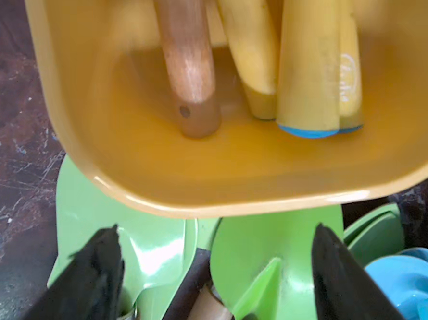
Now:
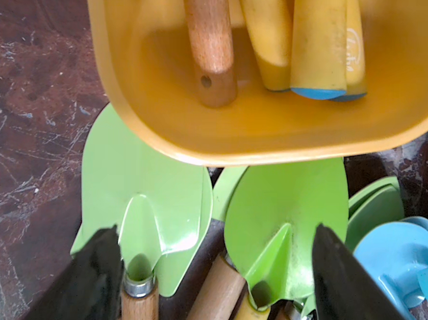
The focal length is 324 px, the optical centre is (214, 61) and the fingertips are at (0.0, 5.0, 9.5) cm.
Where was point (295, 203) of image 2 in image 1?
[286, 236]
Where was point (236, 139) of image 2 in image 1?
[218, 182]
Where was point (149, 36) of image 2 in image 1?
[123, 58]
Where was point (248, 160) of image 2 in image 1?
[227, 211]
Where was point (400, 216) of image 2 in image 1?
[400, 245]
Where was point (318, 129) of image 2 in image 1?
[309, 169]
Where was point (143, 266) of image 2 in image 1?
[124, 300]
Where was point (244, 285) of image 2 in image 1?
[231, 319]
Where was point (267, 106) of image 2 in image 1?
[254, 136]
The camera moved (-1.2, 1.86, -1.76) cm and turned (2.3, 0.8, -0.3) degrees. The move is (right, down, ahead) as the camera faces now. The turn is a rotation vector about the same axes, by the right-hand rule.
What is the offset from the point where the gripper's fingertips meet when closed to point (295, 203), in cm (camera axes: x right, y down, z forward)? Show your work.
Same point in image 1: (286, 236)
Lens distortion: small
Corrected for the turn = (286, 236) rotated by (-2.3, -0.8, 0.3) degrees = (282, 253)
Parallax in y = 253 - 203 = 50 px
Pixels from centre = 253 - 61 = 192 px
Depth = (focal length * move down - pixels from centre * move ahead) / parallax = (324 * 1.86 - 192 * (-1.76)) / 50 = (602.64 - (-337.92)) / 50 = 940.56 / 50 = 18.8 cm
Right of the camera ≈ 4.8 cm
Down from the camera ≈ 7.7 cm
Offset = (right, down, depth) - fingertips = (4.8, 7.7, 18.8) - (0.0, 5.0, 9.5) = (4.8, 2.7, 9.3) cm
Would the fingertips close on that exact spot? no
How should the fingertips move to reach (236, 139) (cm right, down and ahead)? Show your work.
Same point in image 1: (218, 182)
Lens distortion: small
Corrected for the turn = (218, 182) rotated by (-2.3, -0.8, 0.3) degrees = (213, 197)
Parallax in y = 197 - 139 = 58 px
Pixels from centre = 197 - 61 = 136 px
Depth = (focal length * move down - pixels from centre * move ahead) / parallax = (324 * 1.86 - 136 * (-1.76)) / 58 = (602.64 - (-239.36)) / 58 = 842 / 58 = 14.5 cm
Right of the camera ≈ 1.0 cm
Down from the camera ≈ 3.3 cm
Offset = (right, down, depth) - fingertips = (1.0, 3.3, 14.5) - (0.0, 5.0, 9.5) = (1.0, -1.7, 5.0) cm
Would the fingertips close on that exact spot? no
